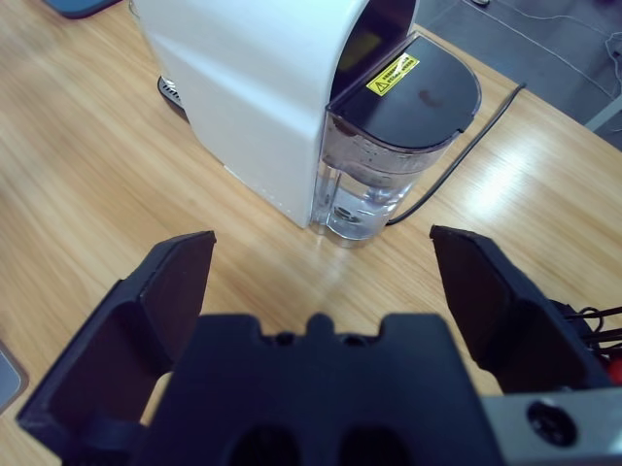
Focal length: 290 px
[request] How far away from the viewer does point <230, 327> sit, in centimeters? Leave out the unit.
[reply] 6
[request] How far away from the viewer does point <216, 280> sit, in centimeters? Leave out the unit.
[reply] 29
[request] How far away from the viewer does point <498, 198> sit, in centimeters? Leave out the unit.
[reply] 36
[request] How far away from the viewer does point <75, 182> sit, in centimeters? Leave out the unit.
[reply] 31
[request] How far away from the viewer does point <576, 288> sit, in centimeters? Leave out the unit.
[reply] 33
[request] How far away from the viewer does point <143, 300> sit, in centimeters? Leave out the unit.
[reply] 7
